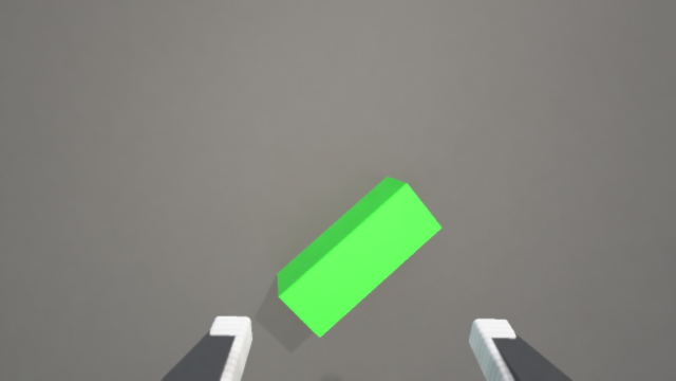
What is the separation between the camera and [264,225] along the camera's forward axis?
0.591 ft

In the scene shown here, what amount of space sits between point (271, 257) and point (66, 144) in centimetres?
10.9

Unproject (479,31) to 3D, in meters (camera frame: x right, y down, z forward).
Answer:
(0.076, -0.086, 0.186)

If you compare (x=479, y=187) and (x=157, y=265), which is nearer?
(x=157, y=265)

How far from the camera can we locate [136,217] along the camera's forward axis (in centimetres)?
16.8

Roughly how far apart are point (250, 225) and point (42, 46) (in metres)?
0.12

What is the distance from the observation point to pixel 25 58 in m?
0.15

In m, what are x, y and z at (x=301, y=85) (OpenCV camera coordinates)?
(-0.018, -0.053, 0.173)

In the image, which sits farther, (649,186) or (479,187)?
(649,186)

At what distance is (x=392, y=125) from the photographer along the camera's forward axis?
0.607 feet

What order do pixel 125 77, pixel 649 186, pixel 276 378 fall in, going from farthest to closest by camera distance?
1. pixel 649 186
2. pixel 276 378
3. pixel 125 77

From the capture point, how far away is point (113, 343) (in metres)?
0.17

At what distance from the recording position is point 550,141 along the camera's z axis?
0.20m

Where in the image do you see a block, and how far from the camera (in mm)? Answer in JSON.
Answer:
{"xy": [355, 254], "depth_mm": 161}

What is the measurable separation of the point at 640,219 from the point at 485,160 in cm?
12.3

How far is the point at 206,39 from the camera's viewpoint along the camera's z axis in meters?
0.16

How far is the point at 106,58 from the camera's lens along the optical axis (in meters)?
0.15

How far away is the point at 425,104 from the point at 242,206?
0.365 feet
